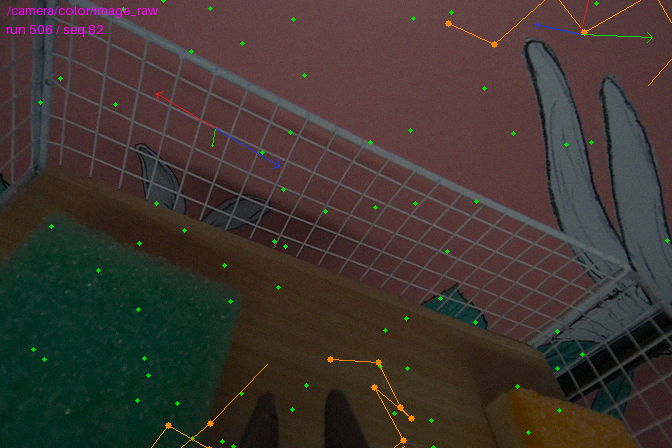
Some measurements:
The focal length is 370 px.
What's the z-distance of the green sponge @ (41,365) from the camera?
8.7cm.
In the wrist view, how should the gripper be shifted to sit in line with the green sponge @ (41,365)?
6.0cm left, 1.6cm up.
